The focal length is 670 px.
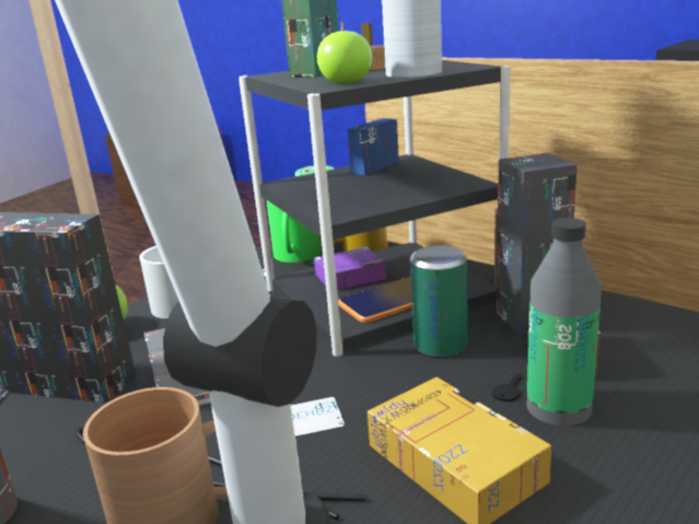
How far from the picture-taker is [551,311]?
62.4 centimetres

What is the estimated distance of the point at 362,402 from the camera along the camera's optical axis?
28.80 inches

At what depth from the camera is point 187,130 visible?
1.156ft

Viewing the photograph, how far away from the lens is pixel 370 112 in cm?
134.5

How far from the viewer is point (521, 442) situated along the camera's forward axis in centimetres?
58.4

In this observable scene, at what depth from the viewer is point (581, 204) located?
1.113 m

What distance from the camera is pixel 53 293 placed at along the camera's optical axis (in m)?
0.725

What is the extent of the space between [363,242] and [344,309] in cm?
23.2

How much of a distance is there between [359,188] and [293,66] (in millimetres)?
179

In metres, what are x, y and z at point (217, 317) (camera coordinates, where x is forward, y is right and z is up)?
(0.416, -0.082, -0.034)

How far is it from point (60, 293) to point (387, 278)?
0.451 m

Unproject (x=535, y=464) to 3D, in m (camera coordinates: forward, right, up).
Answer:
(0.571, 0.159, -0.173)

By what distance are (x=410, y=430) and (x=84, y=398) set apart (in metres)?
0.396

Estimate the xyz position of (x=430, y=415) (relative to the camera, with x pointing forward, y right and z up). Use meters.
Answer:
(0.631, 0.076, -0.144)

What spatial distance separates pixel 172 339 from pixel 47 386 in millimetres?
422

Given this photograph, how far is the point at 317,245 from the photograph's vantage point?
1.134 m

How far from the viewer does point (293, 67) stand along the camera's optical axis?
848mm
